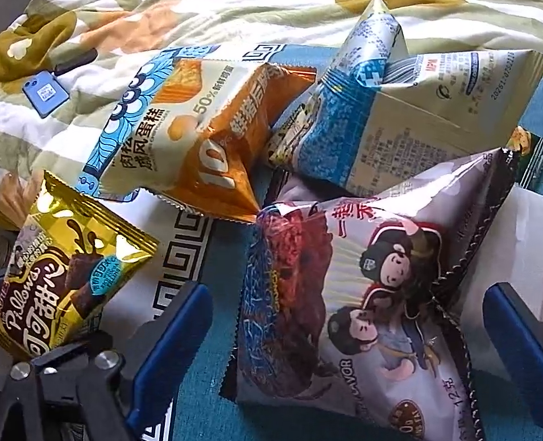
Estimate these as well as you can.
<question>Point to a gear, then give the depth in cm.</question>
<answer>I don't see the gear anywhere in the frame.</answer>
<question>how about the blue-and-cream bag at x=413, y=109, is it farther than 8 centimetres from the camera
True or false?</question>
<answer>True.</answer>
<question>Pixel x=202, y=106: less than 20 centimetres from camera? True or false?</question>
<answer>True.</answer>
